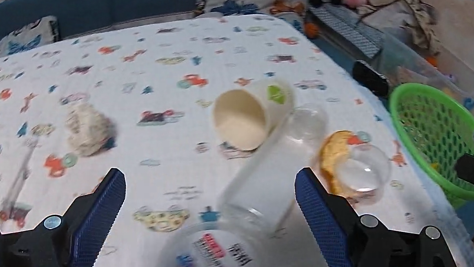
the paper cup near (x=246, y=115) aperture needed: 6 cm
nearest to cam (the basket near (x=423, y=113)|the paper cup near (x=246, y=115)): the paper cup
